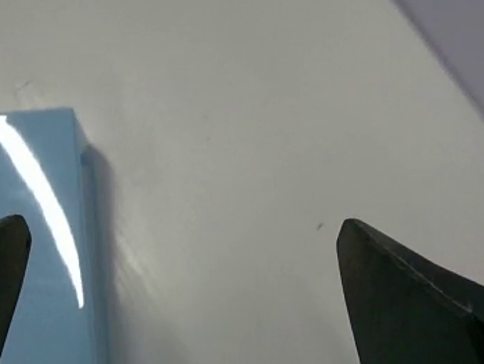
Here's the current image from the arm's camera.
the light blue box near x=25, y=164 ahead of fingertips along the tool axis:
10.5 centimetres.
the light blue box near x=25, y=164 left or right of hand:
Left.
